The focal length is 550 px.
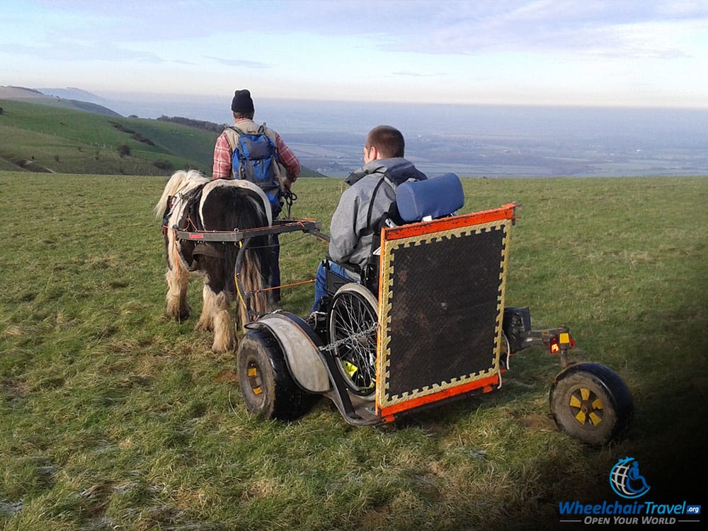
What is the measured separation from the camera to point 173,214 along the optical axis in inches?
261

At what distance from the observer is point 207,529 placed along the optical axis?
124 inches

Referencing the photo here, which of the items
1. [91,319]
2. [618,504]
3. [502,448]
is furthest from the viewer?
[91,319]

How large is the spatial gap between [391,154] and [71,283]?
669 cm

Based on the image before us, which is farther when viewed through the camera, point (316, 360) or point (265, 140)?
point (265, 140)

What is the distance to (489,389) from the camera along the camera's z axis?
14.0ft

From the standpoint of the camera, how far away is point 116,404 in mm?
4926

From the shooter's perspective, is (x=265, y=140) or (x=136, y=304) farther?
(x=136, y=304)

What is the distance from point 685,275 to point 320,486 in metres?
7.99

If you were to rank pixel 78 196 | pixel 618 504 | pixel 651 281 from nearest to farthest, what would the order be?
pixel 618 504
pixel 651 281
pixel 78 196

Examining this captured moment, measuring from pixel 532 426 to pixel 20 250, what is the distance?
1039cm

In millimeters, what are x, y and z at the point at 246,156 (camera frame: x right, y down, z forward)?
(-1235, -1251, 6383)

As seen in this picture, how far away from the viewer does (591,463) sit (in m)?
3.70

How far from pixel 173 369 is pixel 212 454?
189 cm

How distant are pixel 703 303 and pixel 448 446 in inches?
213

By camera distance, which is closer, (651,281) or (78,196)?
(651,281)

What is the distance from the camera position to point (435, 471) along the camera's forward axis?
3.75m

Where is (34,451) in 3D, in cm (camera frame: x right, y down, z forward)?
(-234, 136, 405)

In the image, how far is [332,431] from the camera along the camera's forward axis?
4.34 meters

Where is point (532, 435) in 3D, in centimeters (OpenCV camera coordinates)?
(132, 126, 411)

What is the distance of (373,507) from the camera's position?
3371 millimetres

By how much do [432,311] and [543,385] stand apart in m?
1.95

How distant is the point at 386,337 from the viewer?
368cm
